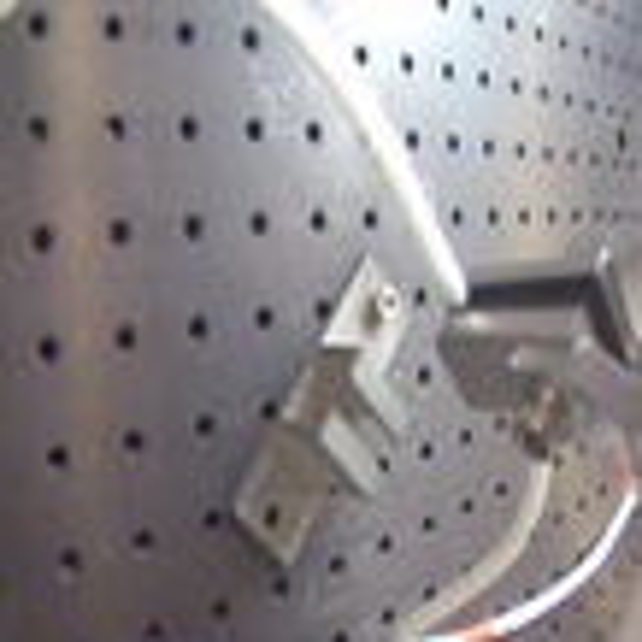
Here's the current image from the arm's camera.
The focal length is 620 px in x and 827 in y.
pixel (x=391, y=38) distance to camera	24.8 centimetres
depth reading for pixel (x=474, y=197)	27.7 centimetres
pixel (x=391, y=38) ↔ the fixture at (x=338, y=421) distance	12.5 centimetres
distance from camera to the fixture at (x=338, y=421)	20.0 centimetres
